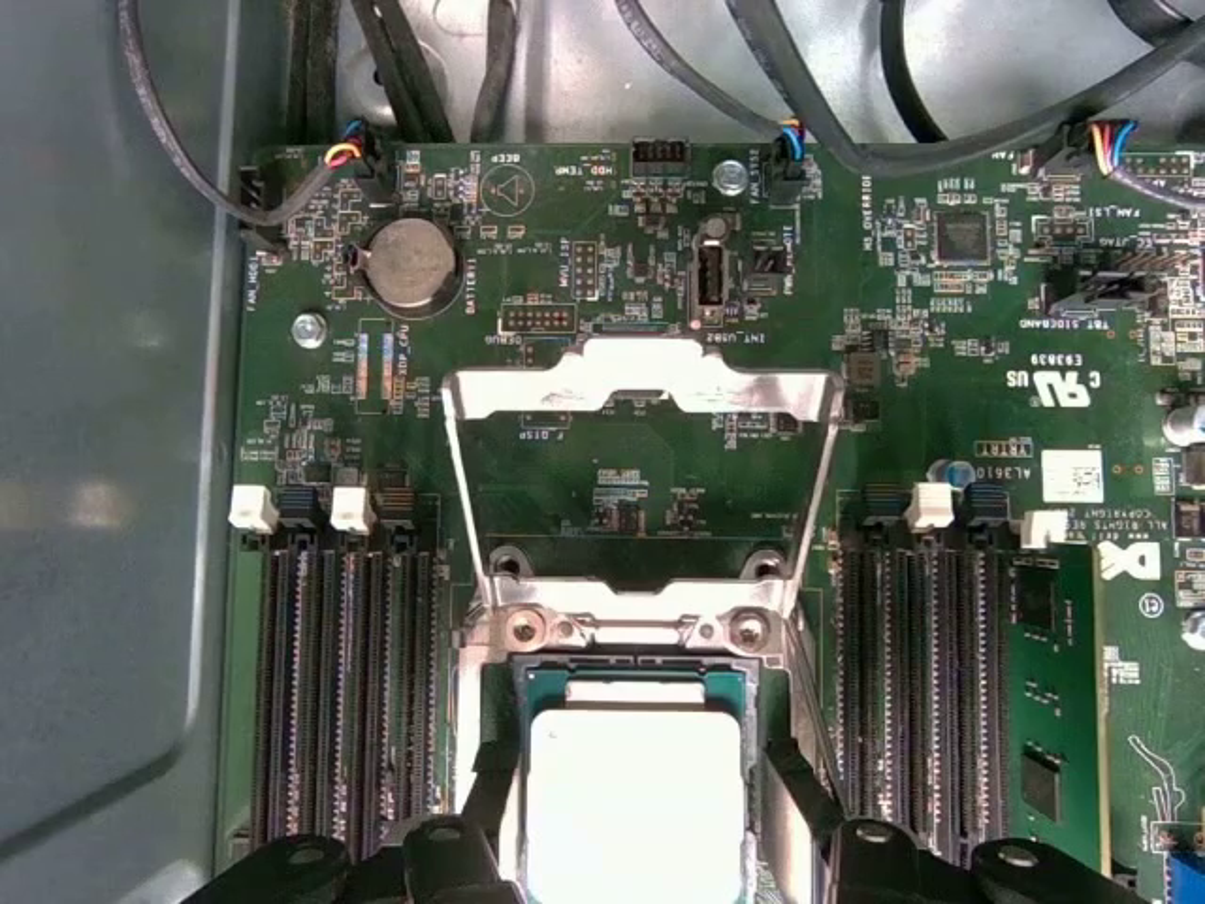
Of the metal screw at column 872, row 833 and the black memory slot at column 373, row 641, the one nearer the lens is the metal screw.
